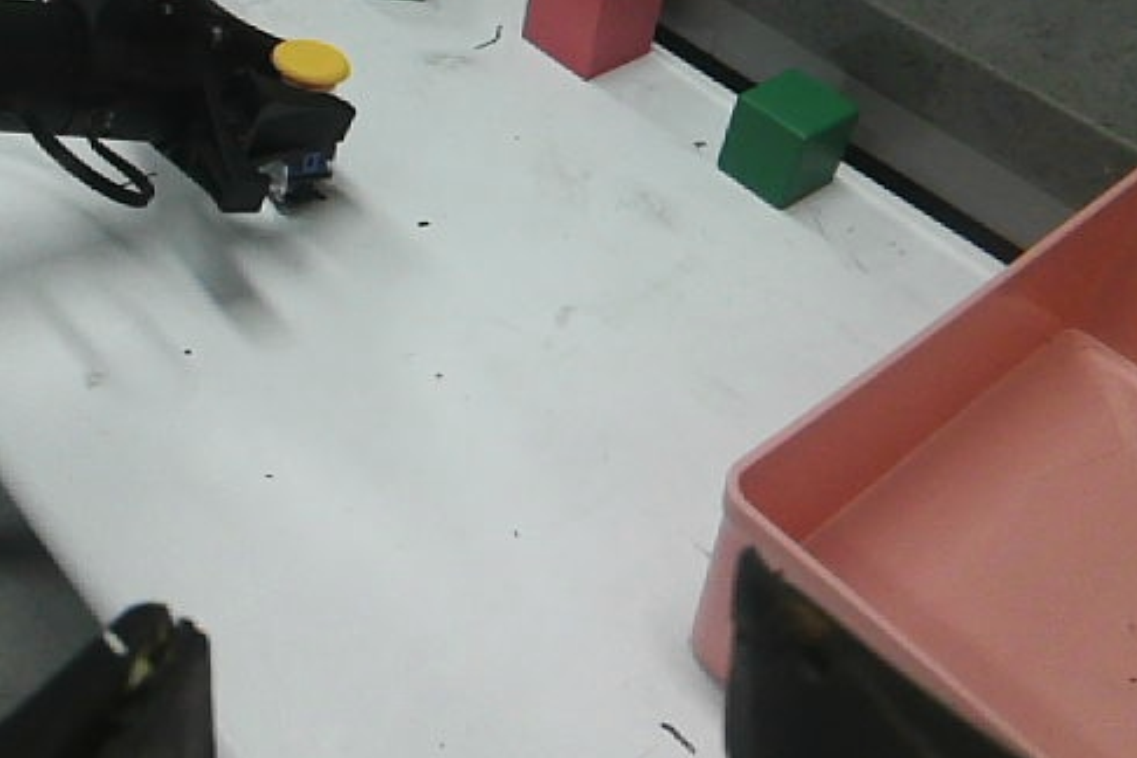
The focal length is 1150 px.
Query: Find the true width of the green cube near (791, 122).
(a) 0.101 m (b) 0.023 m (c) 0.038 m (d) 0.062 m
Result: d
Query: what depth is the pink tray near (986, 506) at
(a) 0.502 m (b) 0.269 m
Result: a
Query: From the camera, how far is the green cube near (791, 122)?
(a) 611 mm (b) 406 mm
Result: a
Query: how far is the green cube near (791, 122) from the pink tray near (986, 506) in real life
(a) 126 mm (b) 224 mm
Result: b
